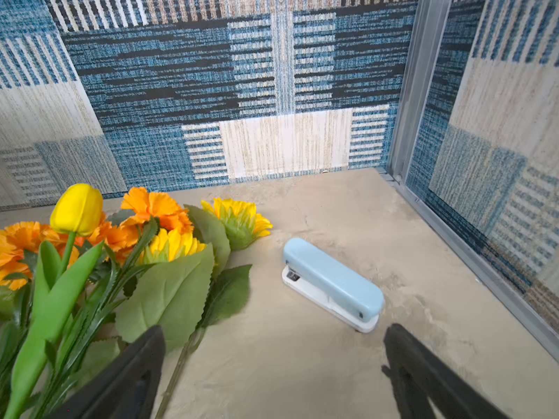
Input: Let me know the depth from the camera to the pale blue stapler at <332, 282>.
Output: Roughly 22.5cm from the viewpoint.
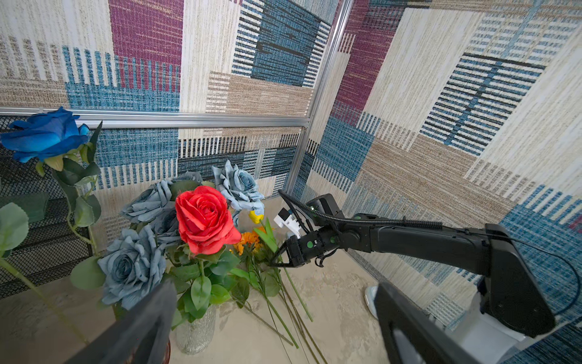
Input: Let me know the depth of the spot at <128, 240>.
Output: Roughly 25.4cm from the viewpoint.
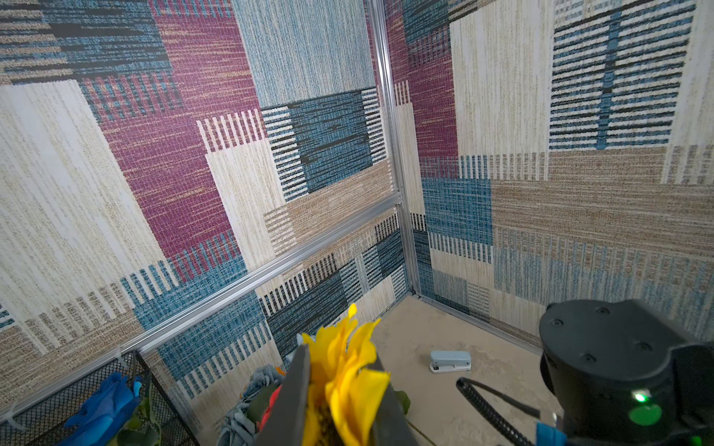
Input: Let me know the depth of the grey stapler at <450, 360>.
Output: Roughly 66.9cm from the viewpoint.
